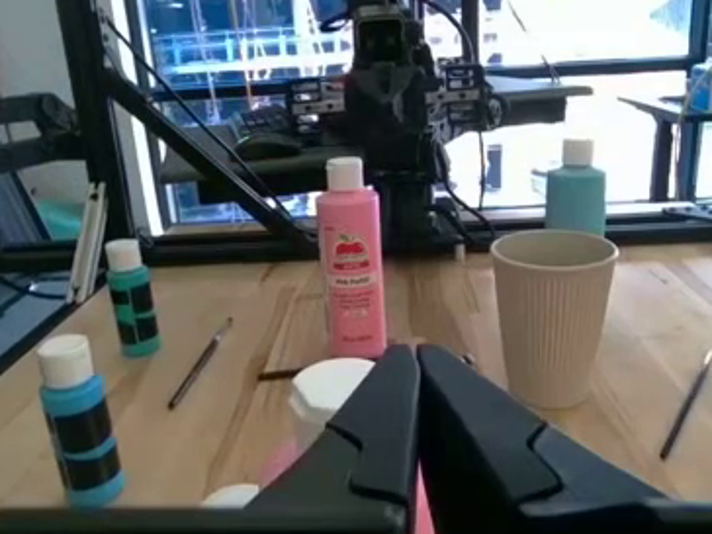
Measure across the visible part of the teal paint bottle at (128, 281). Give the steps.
Physical size ≈ 10.5 cm
Opposite edges: (122, 239), (141, 357)
Size in the image = √((141 − 122)² + (357 − 239)²) = 120 px
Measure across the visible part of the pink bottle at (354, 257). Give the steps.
Physical size ≈ 4.6 cm
Opposite edges: (322, 259), (380, 256)
Size in the image = √((380 − 322)² + (259 − 256)²) = 58 px
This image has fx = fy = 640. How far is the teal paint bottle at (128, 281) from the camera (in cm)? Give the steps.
Distance = focal length × physical size ÷ size in the image = 640 × 10.5 ÷ 120 = 56.0 cm
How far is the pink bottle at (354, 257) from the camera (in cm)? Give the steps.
Distance = focal length × physical size ÷ size in the image = 640 × 4.6 ÷ 58 = 50.8 cm
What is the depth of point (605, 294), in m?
0.412
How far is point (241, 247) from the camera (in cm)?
78.9
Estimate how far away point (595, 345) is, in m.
0.431
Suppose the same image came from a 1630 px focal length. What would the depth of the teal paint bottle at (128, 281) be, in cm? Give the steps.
Distance = focal length × physical size ÷ size in the image = 1630 × 10.5 ÷ 120 = 142.6 cm
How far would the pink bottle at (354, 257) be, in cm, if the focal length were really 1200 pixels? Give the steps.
Distance = focal length × physical size ÷ size in the image = 1200 × 4.6 ÷ 58 = 95.2 cm
